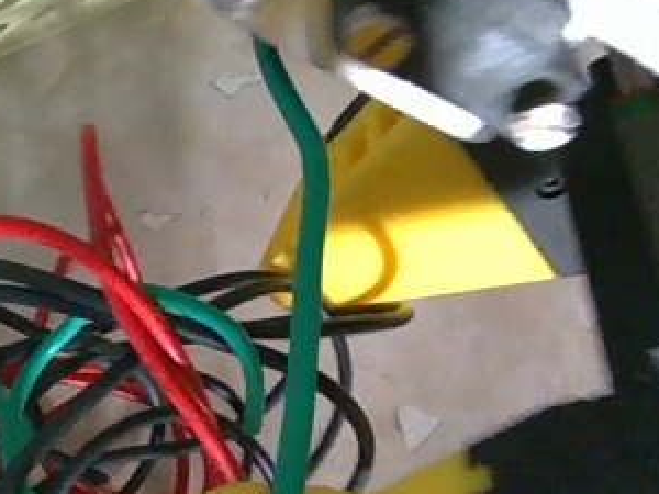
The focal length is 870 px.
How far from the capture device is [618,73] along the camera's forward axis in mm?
127

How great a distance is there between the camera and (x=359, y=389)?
9.84 inches

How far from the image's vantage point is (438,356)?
10.59 inches

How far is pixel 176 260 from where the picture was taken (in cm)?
23.0

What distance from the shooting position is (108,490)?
0.191 m

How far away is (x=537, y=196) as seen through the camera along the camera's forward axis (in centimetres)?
17.1

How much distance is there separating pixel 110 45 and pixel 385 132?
0.104 m

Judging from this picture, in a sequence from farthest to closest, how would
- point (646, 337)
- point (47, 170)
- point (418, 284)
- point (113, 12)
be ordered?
point (113, 12), point (47, 170), point (418, 284), point (646, 337)

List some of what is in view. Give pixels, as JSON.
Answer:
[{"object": "green cable", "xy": [304, 236]}]

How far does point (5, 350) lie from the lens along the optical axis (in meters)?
0.165

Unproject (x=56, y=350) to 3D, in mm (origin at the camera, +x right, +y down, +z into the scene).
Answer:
(-53, 20, 164)

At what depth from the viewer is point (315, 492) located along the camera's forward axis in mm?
89

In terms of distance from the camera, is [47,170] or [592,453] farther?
[47,170]

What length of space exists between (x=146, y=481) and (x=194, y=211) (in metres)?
0.074

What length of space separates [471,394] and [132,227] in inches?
4.61

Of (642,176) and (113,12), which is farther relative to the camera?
(113,12)

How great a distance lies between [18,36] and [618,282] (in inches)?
6.39

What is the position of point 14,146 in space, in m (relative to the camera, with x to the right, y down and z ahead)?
(-0.080, -0.026, 0.215)
